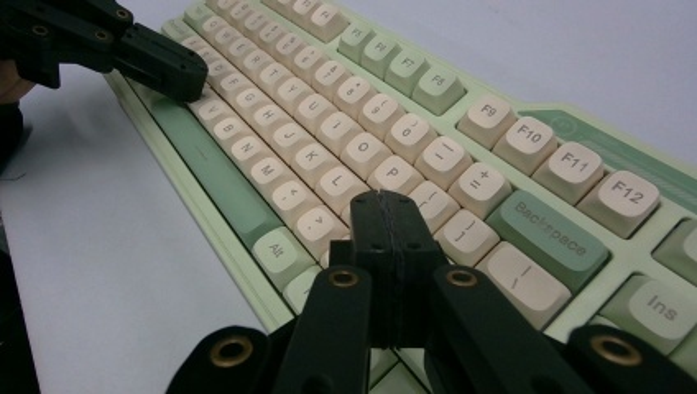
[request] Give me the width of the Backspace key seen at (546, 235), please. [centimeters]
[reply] 1.7 centimeters.
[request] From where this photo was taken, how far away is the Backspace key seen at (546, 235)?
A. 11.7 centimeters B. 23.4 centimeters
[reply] A
